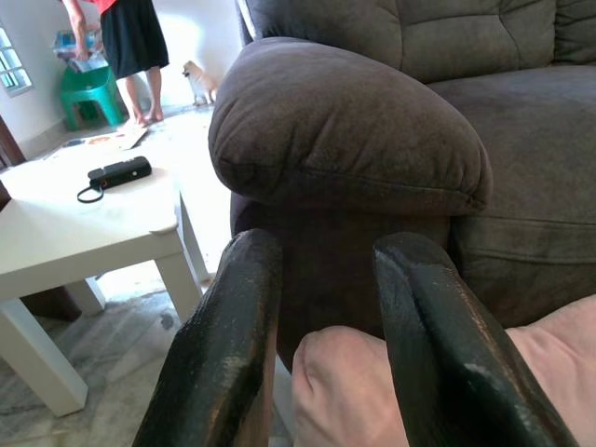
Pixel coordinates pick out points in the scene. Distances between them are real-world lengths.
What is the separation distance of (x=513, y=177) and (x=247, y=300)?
1.434 feet

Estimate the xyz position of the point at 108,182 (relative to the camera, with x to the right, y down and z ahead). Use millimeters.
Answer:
(-381, -73, 756)

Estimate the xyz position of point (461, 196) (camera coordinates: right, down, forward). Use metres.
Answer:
(0.143, -0.019, 0.328)

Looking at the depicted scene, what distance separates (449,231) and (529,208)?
0.292 ft

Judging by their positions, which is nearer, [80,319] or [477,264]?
[477,264]

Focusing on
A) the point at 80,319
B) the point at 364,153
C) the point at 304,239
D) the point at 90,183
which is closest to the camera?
the point at 364,153

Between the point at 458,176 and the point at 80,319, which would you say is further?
the point at 80,319

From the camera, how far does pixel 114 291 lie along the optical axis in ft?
3.36

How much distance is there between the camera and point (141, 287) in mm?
1023

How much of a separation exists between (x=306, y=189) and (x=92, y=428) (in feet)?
2.31

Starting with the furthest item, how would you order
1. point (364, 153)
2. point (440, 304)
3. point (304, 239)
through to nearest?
point (304, 239) → point (364, 153) → point (440, 304)

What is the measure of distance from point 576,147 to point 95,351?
0.98m

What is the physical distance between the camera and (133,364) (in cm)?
81.6

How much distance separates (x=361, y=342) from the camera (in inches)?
15.86

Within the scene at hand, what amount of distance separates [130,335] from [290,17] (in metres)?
0.79

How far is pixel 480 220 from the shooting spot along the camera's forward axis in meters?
0.39

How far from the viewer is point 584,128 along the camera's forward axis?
461 mm

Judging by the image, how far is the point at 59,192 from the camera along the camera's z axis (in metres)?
0.77

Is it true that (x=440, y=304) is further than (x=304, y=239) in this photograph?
No

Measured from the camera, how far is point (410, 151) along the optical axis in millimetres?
300

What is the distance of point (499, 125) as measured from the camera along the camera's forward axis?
0.50 metres

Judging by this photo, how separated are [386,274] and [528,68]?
958 mm

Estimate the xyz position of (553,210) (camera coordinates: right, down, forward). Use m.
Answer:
(0.272, -0.008, 0.394)
